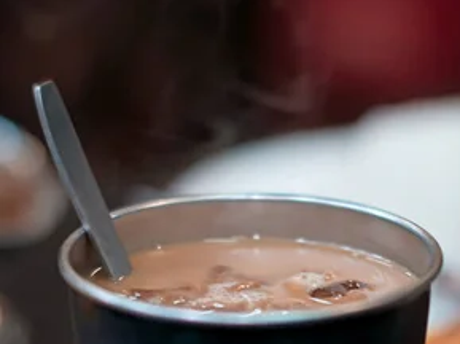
- the cup rim at <233, 317> estimated length: 8 cm
- distance from camera to the cup rim at <233, 317>: 37 cm
